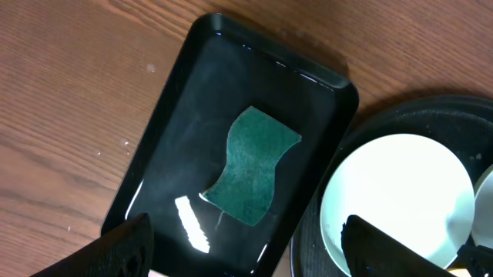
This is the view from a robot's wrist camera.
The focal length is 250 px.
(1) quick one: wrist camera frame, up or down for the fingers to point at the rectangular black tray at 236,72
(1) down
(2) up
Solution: (2) up
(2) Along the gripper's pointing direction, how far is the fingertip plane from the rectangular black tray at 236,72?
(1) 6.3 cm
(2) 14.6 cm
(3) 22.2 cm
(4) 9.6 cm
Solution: (3) 22.2 cm
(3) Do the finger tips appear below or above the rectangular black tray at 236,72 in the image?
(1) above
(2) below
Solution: (2) below
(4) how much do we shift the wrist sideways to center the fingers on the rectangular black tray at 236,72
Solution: 1.3 cm to the left
